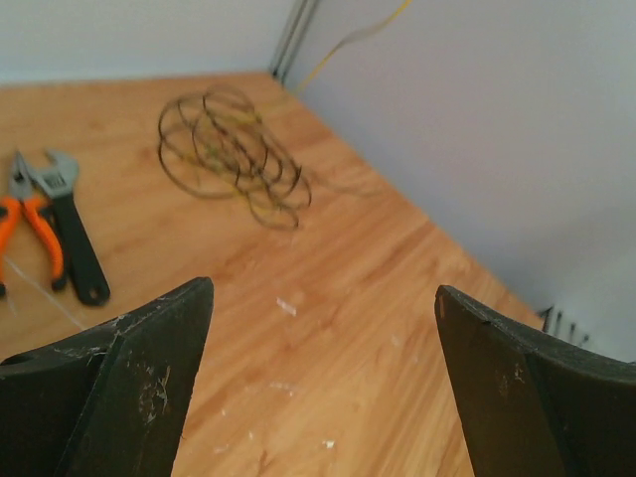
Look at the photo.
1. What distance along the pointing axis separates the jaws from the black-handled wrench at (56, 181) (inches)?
8.1 in
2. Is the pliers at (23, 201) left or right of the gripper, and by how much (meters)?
Left 0.274 m
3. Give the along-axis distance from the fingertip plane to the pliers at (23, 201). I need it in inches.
6.4 in
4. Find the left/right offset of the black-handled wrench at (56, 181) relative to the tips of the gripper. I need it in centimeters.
Left 27.1 cm
